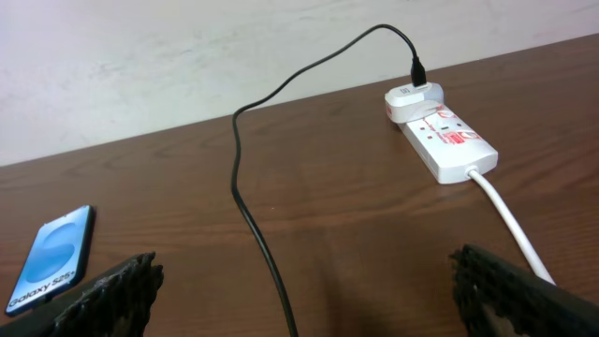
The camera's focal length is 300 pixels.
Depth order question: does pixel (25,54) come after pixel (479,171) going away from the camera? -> Yes.
